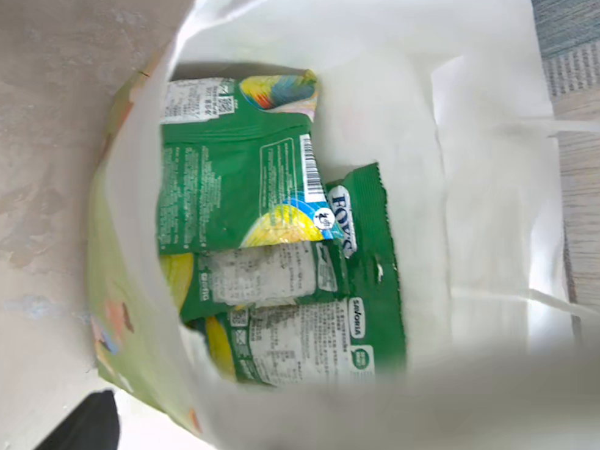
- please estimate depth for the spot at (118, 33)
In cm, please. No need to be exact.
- 33 cm.
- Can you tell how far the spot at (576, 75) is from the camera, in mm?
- 732 mm.
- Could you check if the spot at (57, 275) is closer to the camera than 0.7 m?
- Yes.
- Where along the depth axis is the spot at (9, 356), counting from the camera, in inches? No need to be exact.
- 11 in.
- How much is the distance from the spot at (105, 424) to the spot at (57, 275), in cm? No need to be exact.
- 26 cm.
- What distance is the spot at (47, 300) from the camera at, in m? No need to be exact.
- 0.30 m.
